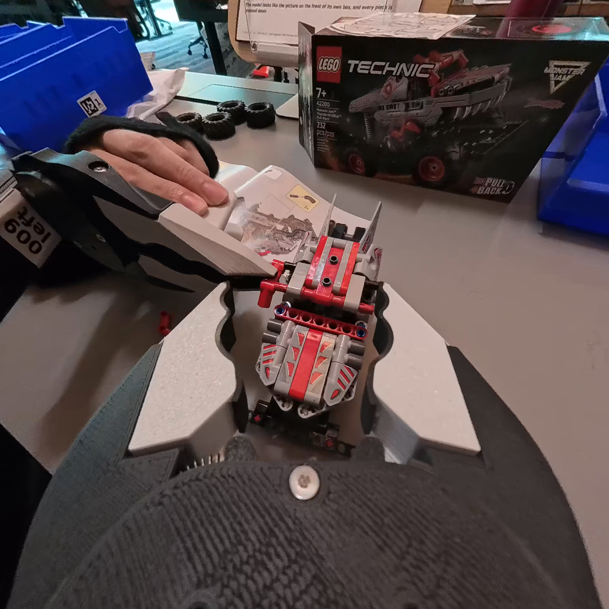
- 3D dist the point at (460,357) to the point at (318,107): 36.0 cm
- the point at (497,161) observed depth: 28.5 cm
- the point at (497,161) to the point at (283,392) straight line: 34.2 cm
- the point at (219,441) distance from lens: 7.0 cm
- the point at (101,312) range from camera: 25.1 cm
- the point at (589,193) → the point at (219,441) length: 36.8 cm
